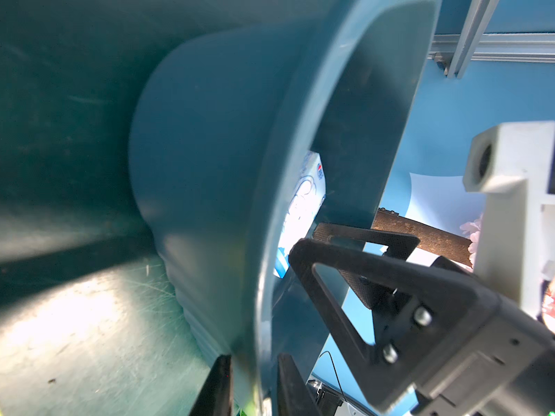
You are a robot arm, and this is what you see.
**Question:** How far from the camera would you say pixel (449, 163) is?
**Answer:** 64.5 cm

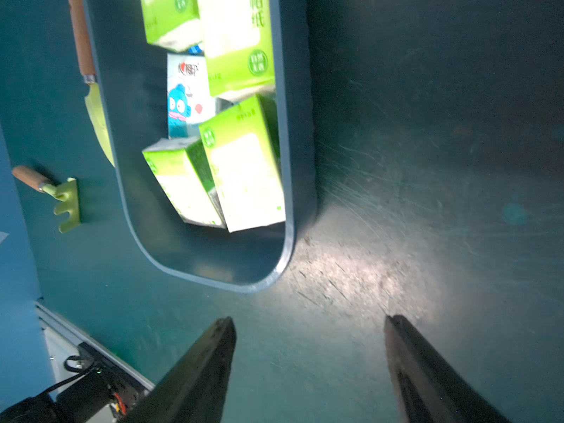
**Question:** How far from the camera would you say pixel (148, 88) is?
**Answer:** 22.3 cm

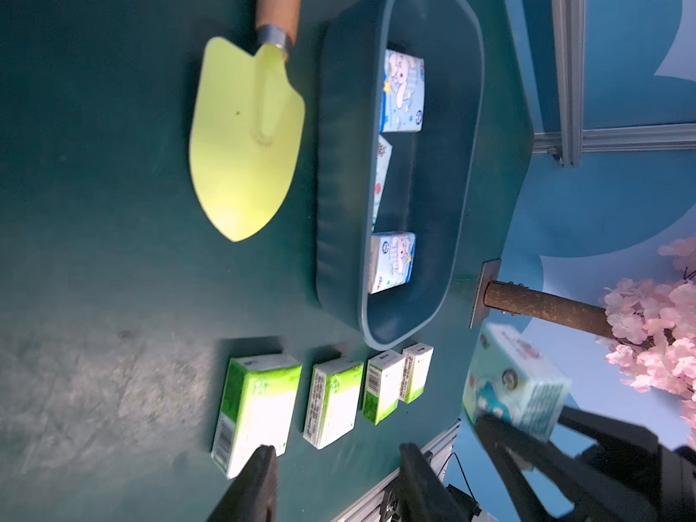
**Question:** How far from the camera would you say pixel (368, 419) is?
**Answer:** 38.8 cm

